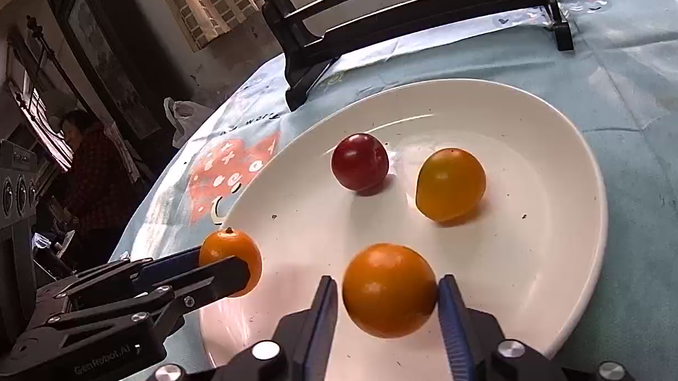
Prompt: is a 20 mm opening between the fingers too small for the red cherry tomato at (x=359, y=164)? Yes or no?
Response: Yes.

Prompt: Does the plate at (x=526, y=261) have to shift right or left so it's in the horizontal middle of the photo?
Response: Left.

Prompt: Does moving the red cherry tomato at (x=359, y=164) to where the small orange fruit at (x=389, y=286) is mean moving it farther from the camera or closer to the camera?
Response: Closer.

